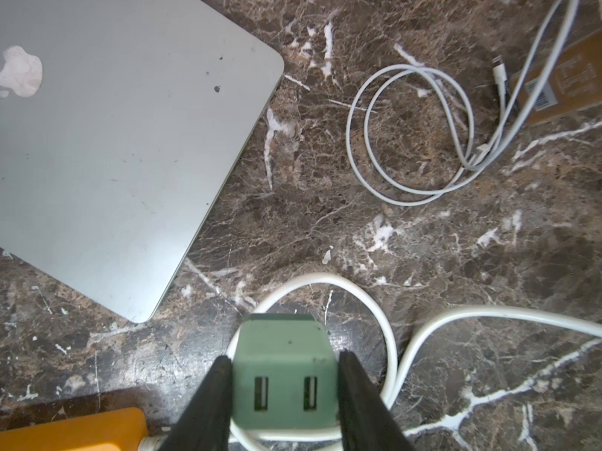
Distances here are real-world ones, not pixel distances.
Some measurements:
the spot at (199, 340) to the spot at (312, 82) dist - 21.1 centimeters
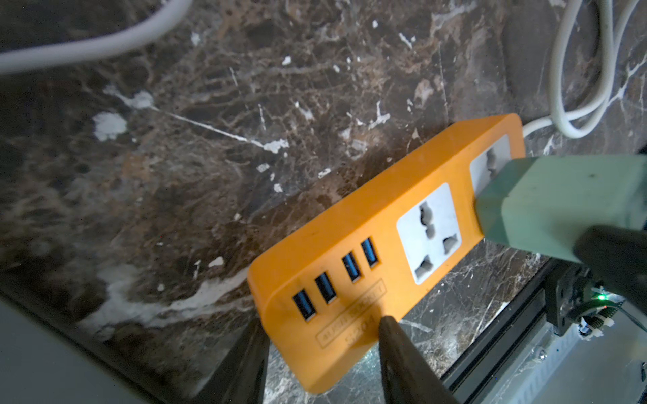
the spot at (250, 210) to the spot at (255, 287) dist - 3.0 centimeters
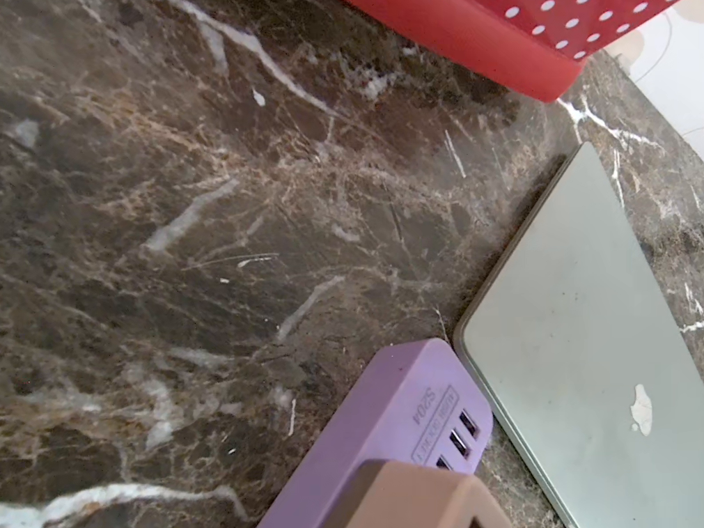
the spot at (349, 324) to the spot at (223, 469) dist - 7.4 centimeters
